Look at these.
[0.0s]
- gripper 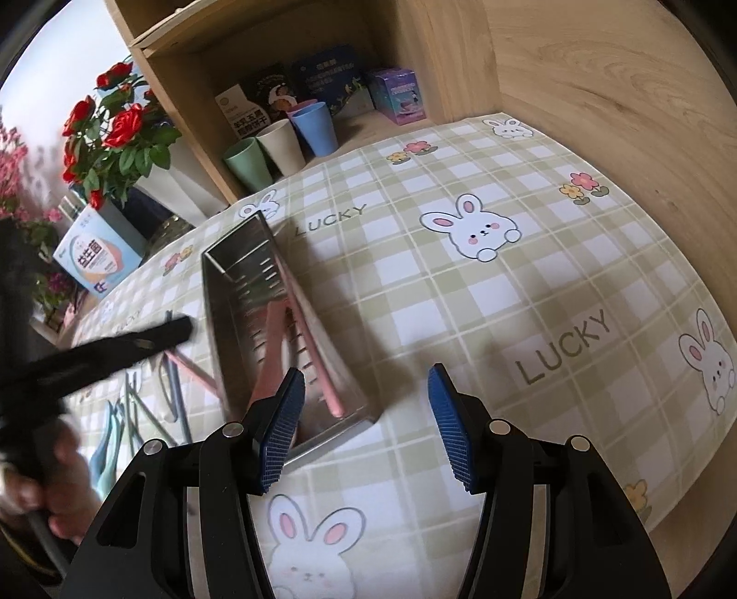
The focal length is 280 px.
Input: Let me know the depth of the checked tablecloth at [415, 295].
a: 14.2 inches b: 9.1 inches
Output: b
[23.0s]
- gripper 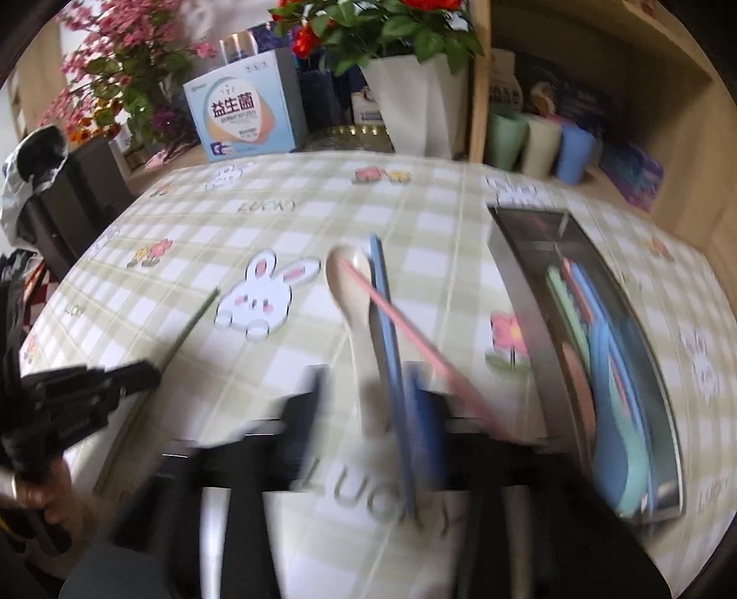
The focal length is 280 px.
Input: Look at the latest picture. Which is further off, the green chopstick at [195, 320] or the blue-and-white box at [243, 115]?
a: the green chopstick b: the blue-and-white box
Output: b
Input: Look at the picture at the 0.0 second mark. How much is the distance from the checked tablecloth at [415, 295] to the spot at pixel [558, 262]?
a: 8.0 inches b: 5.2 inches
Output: b
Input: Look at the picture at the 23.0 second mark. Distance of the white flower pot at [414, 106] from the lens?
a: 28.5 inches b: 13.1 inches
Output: b
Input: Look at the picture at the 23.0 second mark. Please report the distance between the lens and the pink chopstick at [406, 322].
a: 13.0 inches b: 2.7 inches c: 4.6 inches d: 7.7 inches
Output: d
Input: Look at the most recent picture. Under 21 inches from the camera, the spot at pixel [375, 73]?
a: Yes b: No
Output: a
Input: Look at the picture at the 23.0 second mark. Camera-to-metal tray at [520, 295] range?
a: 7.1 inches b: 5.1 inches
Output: a
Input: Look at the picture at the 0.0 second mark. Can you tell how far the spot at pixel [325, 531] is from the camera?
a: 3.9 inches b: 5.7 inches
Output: b
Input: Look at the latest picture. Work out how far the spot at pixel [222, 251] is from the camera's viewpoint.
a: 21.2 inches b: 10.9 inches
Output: b
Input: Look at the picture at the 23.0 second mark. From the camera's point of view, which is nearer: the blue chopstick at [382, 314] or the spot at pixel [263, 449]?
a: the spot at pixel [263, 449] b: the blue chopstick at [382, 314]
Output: a
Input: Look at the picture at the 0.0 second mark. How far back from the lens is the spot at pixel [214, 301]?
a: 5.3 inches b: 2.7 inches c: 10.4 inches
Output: c
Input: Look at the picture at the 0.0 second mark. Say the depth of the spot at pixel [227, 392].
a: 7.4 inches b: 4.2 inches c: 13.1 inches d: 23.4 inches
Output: a
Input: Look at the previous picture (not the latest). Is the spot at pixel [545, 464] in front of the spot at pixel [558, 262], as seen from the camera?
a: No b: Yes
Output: b
